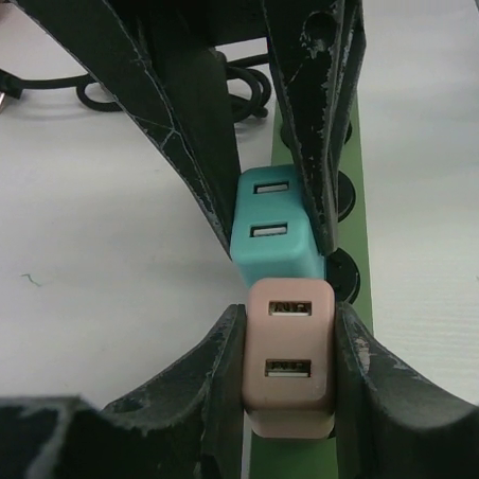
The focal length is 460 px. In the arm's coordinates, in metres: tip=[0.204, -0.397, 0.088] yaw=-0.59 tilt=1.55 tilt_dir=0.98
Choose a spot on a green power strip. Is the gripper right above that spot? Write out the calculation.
Green power strip: at (291, 465)
Going straight down, the gripper lands at: (291, 312)
Offset right in the image ≈ -0.004 m
Offset up in the image ≈ -0.039 m
Image right, in the arm's axes = (cos(yaw), sin(yaw)) = (cos(-0.59), sin(-0.59)) = (0.831, -0.556)
Image up, in the arm's axes = (-sin(yaw), cos(yaw)) = (0.556, 0.831)
Move = offset right * image right + offset up * image up = -0.004 * (0.831, -0.556) + (-0.039) * (0.556, 0.831) = (-0.025, -0.030) m
New position = tip + move = (0.204, -0.397) + (-0.025, -0.030) = (0.179, -0.427) m
Distance to move = sqrt((-0.025)^2 + (-0.030)^2) = 0.039 m
Lined up (within 0.02 m)? 0.039 >= 0.02, so no
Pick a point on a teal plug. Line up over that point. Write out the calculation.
Teal plug: at (272, 238)
Going straight down, the gripper lands at: (291, 312)
Offset right in the image ≈ -0.004 m
Offset up in the image ≈ 0.014 m
Image right, in the arm's axes = (cos(yaw), sin(yaw)) = (cos(-0.59), sin(-0.59)) = (0.831, -0.556)
Image up, in the arm's axes = (-sin(yaw), cos(yaw)) = (0.556, 0.831)
Move = offset right * image right + offset up * image up = -0.004 * (0.831, -0.556) + 0.014 * (0.556, 0.831) = (0.004, 0.014) m
New position = tip + move = (0.204, -0.397) + (0.004, 0.014) = (0.208, -0.383) m
Distance to move = sqrt(0.004^2 + 0.014^2) = 0.015 m
Already lined up (within 0.02 m)? 0.015 < 0.02, so yes
